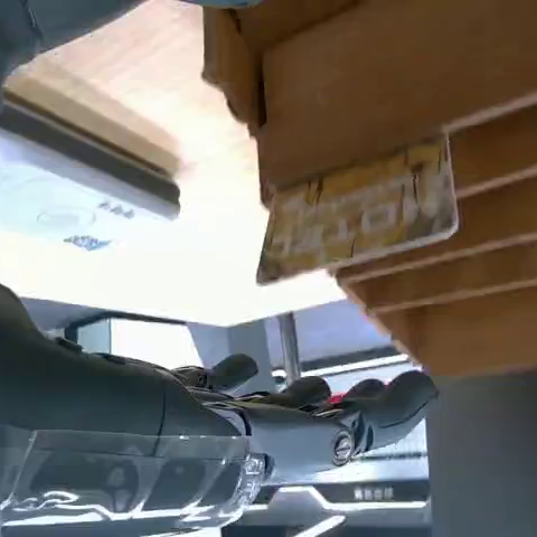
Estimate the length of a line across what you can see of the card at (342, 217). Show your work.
Actual size ≈ 5.4 cm
Endpoints: (264, 241), (453, 185)
Size in the image = √((453 - 264)² + (241 - 185)²) = 197 px
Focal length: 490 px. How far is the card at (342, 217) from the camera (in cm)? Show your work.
Distance = focal length · actual size / size in the image = 490 · 5.4 / 197 = 13.4 cm
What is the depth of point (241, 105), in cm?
15.9
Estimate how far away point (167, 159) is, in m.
0.28
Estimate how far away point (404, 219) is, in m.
0.12
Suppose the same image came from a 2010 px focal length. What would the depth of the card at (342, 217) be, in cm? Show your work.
Distance = focal length · actual size / size in the image = 2010 · 5.4 / 197 = 55.1 cm
